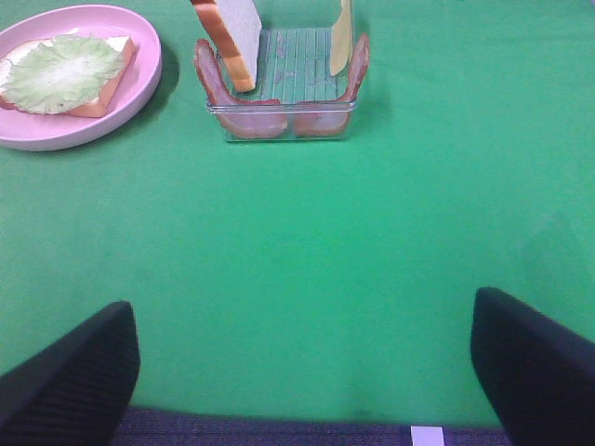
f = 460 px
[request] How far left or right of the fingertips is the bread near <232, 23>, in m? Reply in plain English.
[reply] Laterally, the bread near <232, 23> lies away from the gripper tips by 0.052 m to the left.
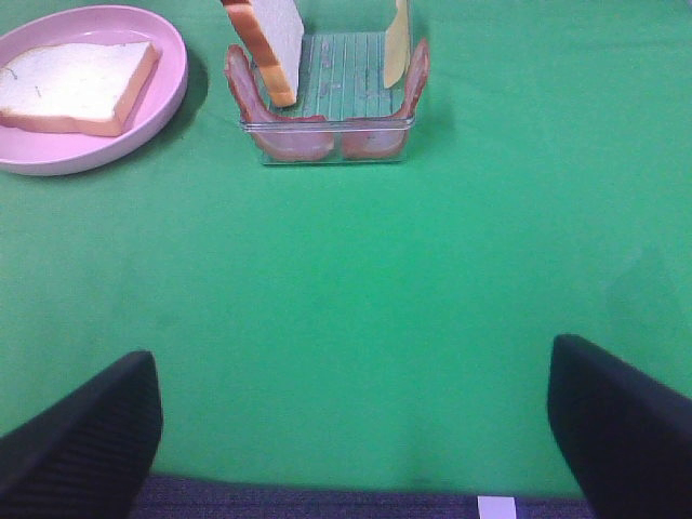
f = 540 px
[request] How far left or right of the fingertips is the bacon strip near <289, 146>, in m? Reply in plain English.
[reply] Laterally, the bacon strip near <289, 146> lies away from the gripper tips by 0.038 m to the left.
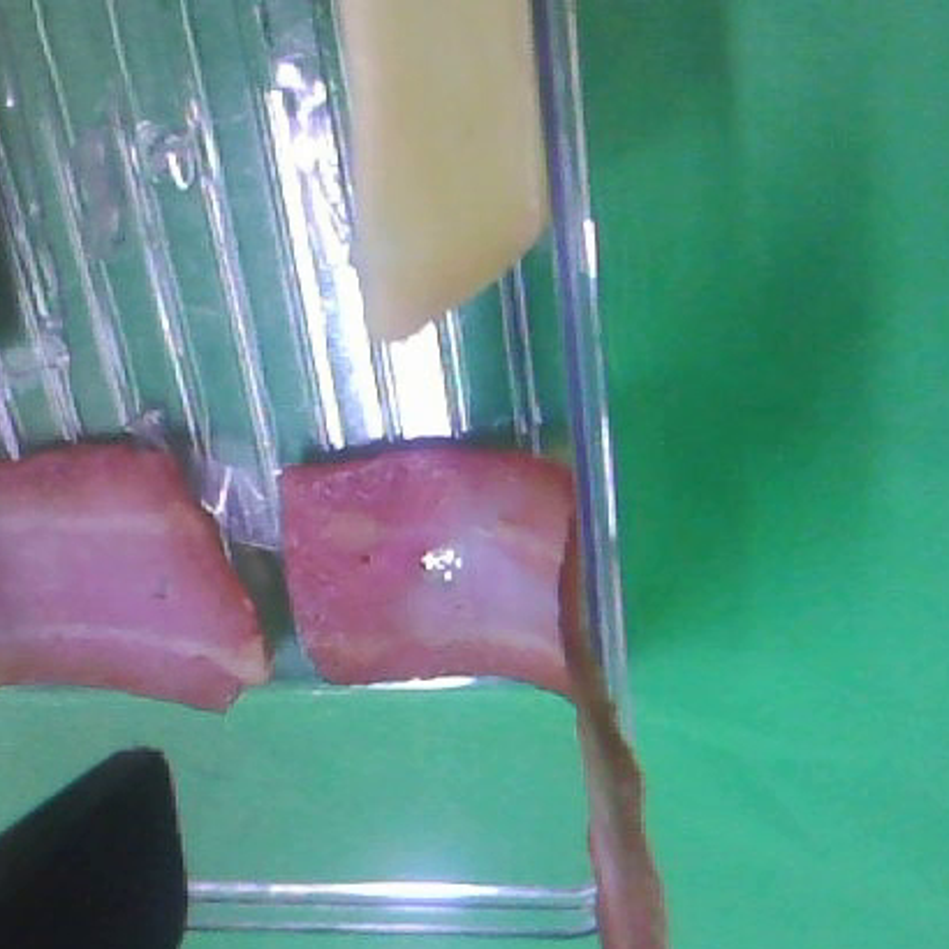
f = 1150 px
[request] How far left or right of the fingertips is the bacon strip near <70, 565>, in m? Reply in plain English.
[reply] Laterally, the bacon strip near <70, 565> lies away from the gripper tips by 0.084 m to the left.
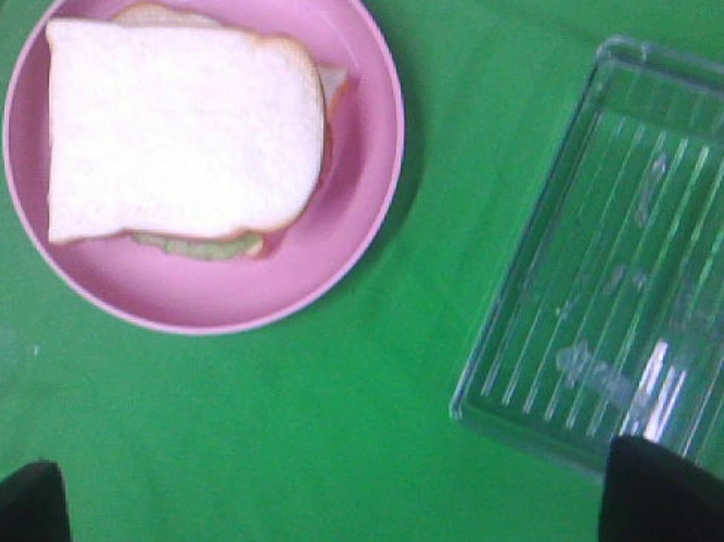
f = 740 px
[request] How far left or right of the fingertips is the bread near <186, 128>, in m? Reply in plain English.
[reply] Laterally, the bread near <186, 128> lies away from the gripper tips by 0.057 m to the left.
